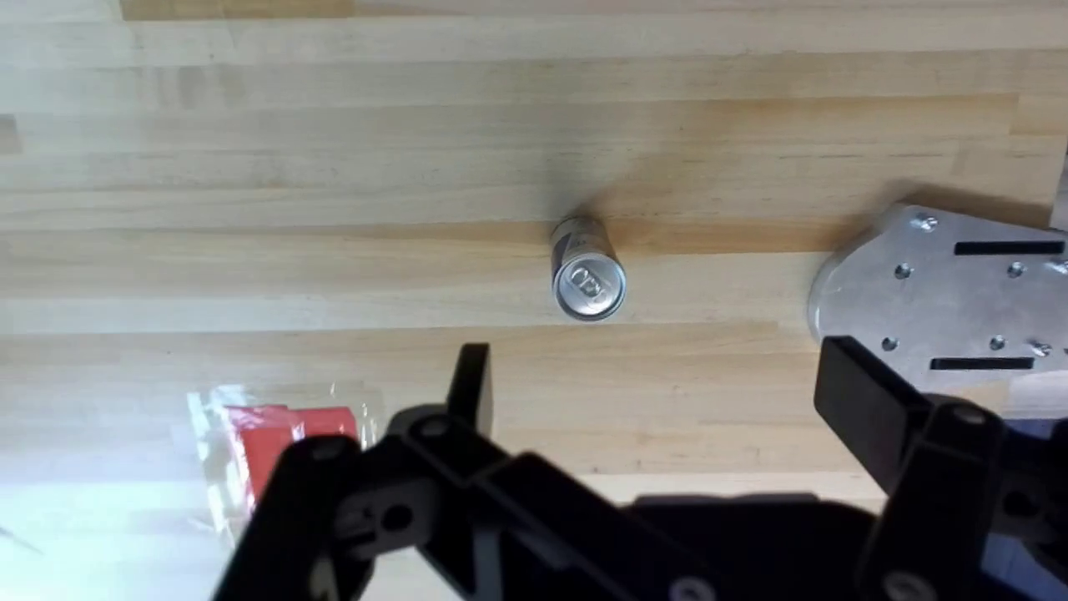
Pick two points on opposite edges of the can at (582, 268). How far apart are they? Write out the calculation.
True size ≈ 4.9 cm
Edges: (552, 269), (622, 267)
Size in the image = √((622 − 552)² + (269 − 267)²) = 70 px
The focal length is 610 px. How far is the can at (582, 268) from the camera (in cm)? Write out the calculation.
Distance from the camera = focal length × true size / size in the image = 610 × 4.9 / 70 = 42.7 cm
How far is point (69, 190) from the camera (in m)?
0.55
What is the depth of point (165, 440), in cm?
63.1
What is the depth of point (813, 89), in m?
0.51
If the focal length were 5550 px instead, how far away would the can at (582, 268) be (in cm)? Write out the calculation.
Distance from the camera = focal length × true size / size in the image = 5550 × 4.9 / 70 = 388.5 cm
